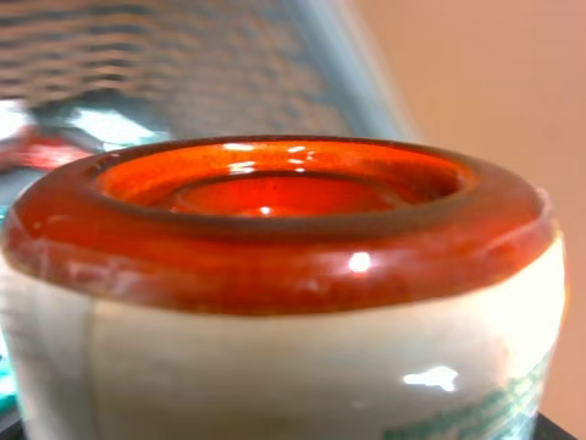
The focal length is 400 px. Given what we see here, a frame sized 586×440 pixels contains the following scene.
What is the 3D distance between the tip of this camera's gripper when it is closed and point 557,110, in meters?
0.42

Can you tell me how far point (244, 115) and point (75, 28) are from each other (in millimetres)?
148

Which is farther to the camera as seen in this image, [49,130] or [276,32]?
[49,130]

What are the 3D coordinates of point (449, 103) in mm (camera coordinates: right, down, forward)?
(177, -132, 450)

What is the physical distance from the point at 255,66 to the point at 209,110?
0.08 m

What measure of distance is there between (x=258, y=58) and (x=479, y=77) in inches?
9.76

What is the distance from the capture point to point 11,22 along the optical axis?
251 millimetres

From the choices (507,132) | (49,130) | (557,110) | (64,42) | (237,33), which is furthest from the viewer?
(507,132)

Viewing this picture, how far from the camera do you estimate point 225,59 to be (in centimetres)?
34.7

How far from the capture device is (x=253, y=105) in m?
0.36

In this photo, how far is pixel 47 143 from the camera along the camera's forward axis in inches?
14.05

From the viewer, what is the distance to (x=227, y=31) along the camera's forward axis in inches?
12.99

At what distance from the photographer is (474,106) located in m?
0.44

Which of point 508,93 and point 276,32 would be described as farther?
point 508,93

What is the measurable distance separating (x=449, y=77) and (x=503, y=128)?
81 millimetres

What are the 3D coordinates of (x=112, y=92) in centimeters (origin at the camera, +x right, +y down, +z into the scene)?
(-17.5, -12.4, 38.0)

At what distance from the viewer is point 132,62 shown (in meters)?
0.35

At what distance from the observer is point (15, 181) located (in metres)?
0.34

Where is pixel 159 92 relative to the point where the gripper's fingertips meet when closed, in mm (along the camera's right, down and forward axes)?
(-137, -167, 314)

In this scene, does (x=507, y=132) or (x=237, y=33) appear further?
(x=507, y=132)

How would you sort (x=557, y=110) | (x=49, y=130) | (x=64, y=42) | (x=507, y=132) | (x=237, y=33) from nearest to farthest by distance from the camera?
(x=64, y=42) → (x=237, y=33) → (x=49, y=130) → (x=557, y=110) → (x=507, y=132)

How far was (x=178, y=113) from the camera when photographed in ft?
1.38

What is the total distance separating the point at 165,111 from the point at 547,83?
15.30 inches

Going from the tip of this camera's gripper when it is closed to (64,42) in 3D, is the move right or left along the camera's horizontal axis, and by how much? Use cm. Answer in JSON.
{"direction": "left", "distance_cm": 16.8}

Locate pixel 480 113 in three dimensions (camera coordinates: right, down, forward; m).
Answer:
(0.205, -0.117, 0.436)

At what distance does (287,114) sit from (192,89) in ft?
0.37
